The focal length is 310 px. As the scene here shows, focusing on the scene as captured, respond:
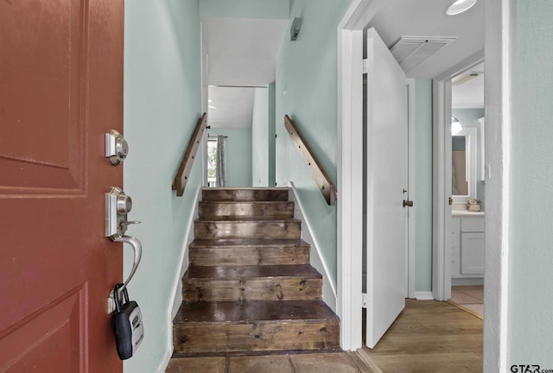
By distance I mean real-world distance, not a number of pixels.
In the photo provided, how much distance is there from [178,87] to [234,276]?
4.39ft

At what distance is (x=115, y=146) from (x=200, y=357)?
1.48m

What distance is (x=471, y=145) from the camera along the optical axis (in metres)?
4.13

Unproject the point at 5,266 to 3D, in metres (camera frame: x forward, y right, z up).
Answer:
(0.42, -0.36, -0.11)

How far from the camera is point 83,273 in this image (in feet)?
1.95

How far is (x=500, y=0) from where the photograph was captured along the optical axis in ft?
2.32

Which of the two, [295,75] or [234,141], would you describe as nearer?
[295,75]

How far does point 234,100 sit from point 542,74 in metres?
7.44

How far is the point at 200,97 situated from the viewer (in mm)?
3156

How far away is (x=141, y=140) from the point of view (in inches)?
50.3

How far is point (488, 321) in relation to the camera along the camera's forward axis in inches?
29.6

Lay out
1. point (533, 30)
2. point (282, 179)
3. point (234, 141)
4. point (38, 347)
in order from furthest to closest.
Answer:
point (234, 141)
point (282, 179)
point (533, 30)
point (38, 347)

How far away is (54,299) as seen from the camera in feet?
1.69

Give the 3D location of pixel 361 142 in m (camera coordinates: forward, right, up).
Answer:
(1.85, 0.50, 0.26)

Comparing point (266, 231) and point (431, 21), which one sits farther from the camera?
point (266, 231)

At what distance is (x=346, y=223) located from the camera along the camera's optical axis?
1846 millimetres

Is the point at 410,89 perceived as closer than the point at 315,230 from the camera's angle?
No

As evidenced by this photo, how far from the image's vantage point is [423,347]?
1963 millimetres

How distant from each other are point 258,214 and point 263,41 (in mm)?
2303

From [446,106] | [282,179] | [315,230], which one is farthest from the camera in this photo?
[282,179]

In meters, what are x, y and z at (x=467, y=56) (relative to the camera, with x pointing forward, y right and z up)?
(2.47, 1.50, 1.02)

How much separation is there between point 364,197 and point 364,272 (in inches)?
29.9

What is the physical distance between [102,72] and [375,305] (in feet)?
6.03
